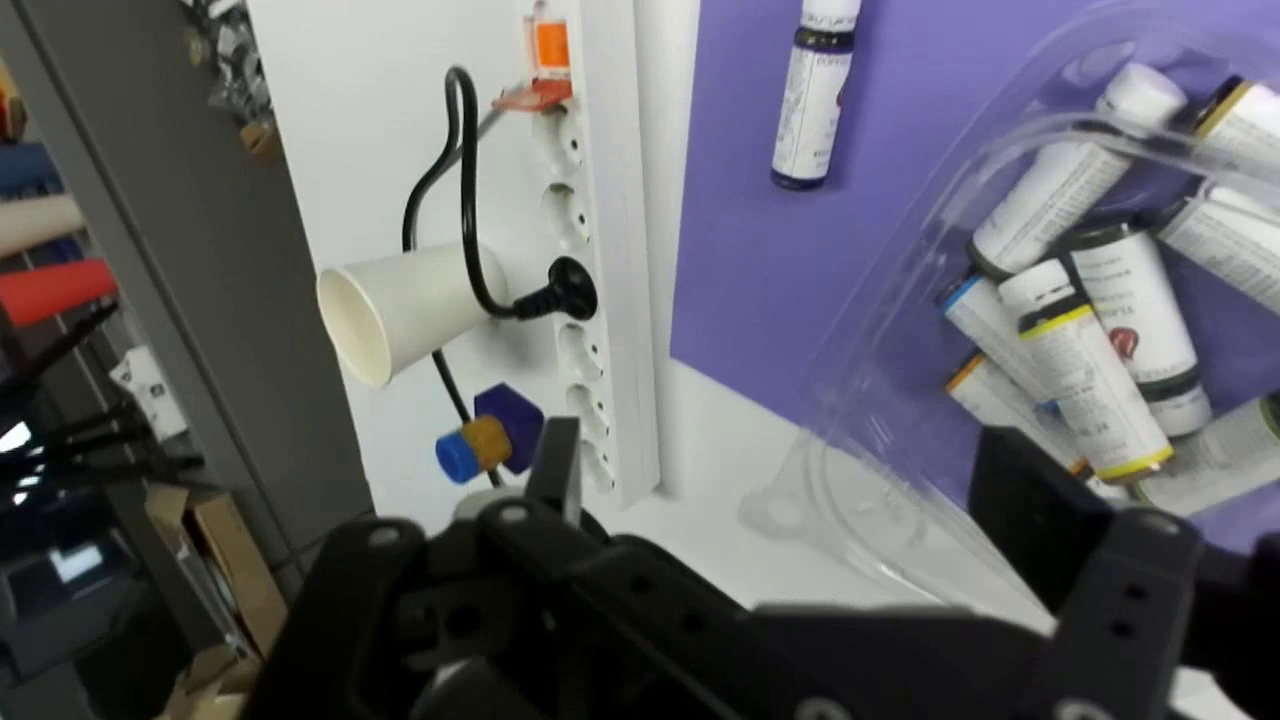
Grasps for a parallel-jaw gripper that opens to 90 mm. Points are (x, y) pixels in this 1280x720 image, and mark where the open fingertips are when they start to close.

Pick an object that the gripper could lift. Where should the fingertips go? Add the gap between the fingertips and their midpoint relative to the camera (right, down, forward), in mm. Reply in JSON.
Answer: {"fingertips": [[1056, 442], [1183, 380]], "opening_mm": 47, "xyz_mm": [165, 18, 257]}

